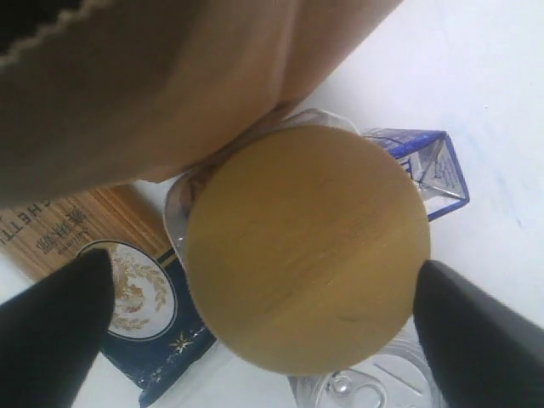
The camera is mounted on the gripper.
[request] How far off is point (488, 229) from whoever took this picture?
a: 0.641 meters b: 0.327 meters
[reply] b
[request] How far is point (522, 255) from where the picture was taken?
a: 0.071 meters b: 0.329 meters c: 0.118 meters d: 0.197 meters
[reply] b
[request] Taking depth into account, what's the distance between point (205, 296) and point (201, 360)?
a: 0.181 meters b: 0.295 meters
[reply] a
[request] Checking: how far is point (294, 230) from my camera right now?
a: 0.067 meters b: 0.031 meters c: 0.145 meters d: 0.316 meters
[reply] c
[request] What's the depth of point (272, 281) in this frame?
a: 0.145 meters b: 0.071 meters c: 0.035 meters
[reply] a
